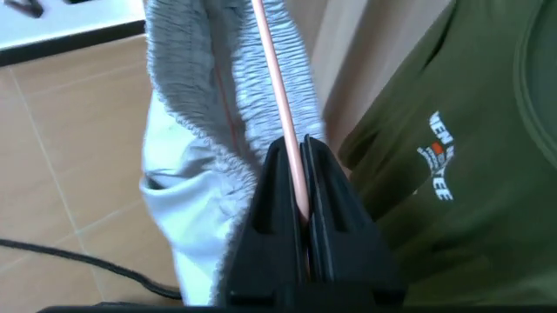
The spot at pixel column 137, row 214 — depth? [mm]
~1077 millimetres
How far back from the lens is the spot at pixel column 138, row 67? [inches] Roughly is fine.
~61 inches
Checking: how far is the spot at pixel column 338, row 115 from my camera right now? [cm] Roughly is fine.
~75 centimetres
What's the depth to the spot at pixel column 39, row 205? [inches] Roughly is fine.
~42 inches
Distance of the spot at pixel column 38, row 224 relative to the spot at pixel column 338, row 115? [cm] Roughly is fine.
~112 centimetres
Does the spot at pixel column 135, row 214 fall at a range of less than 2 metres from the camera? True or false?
true
